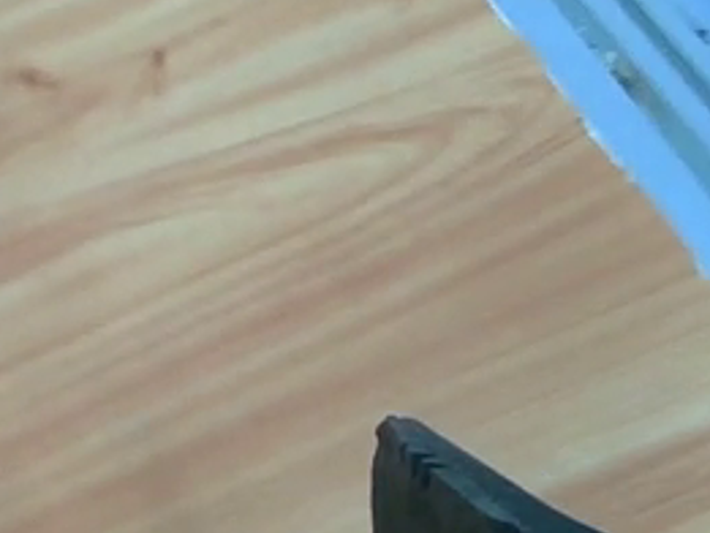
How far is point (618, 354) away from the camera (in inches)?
12.79

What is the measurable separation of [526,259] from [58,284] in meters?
0.128

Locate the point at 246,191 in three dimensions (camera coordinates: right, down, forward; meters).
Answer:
(-0.032, -0.021, 0.336)

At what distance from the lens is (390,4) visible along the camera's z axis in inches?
14.68

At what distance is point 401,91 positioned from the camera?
0.358 m

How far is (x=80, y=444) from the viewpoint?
0.295 m

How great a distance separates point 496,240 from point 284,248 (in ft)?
0.192

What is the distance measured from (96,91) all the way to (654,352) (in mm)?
173

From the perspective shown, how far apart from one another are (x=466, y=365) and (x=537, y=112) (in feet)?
0.279

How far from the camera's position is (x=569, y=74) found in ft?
1.260

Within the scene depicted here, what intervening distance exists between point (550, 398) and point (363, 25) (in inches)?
5.06

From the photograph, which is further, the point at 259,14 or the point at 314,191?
the point at 259,14

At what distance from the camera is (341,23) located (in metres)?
0.368

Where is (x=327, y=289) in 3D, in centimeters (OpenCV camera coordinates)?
(-0.9, 0.6, 32.4)

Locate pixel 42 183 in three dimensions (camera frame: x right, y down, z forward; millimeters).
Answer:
(-91, -24, 330)

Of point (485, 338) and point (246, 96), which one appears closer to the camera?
point (485, 338)

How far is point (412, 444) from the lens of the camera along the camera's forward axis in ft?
0.450

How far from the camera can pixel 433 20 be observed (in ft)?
1.218

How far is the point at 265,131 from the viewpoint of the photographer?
346 millimetres

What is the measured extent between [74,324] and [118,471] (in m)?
0.044
